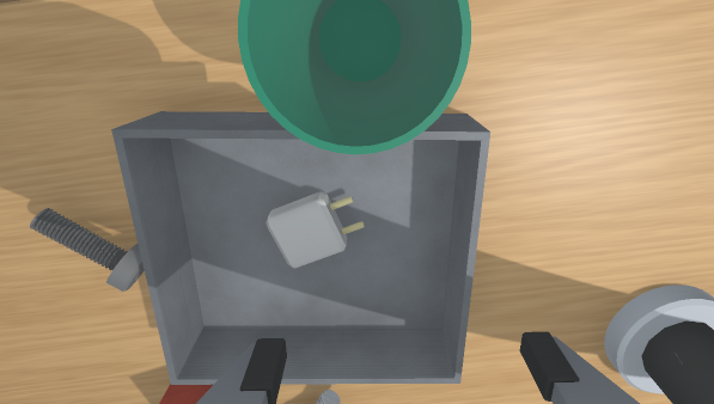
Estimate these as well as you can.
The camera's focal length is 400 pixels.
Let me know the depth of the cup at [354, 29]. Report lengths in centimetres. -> roughly 22.3 centimetres
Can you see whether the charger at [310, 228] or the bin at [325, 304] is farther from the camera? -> the bin
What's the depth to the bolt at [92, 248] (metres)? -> roughly 0.264 metres
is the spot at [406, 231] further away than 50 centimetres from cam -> no
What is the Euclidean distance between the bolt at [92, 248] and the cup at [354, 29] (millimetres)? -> roughly 215 millimetres
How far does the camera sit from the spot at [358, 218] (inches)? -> roughly 10.6 inches
